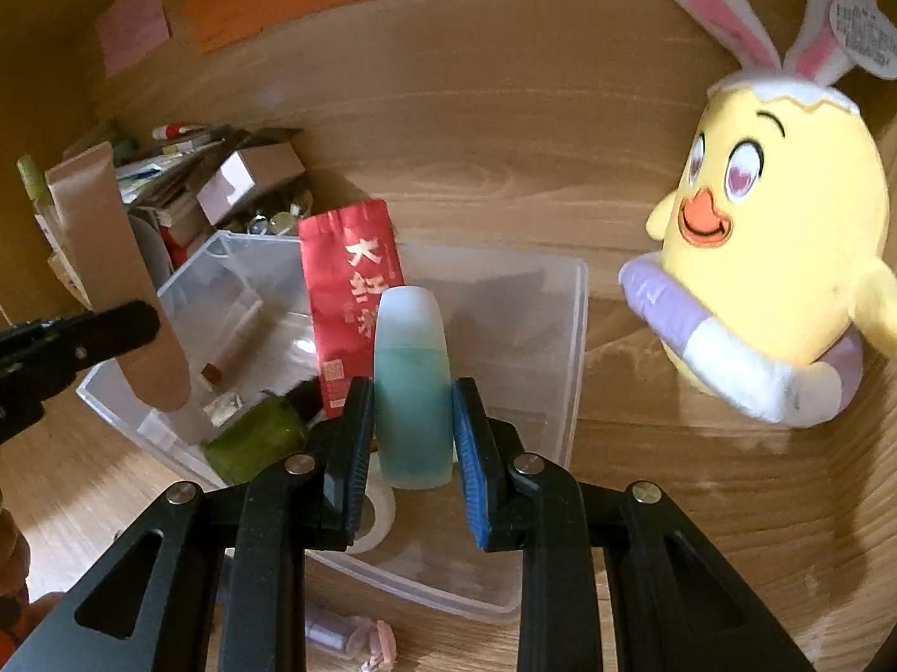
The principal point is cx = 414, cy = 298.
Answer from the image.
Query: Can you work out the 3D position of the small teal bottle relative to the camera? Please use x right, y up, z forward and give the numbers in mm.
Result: [0, -17, 123]
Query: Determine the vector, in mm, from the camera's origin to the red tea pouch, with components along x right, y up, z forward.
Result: [-33, 23, 217]
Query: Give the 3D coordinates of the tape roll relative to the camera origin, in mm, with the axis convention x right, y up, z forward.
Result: [-13, -86, 152]
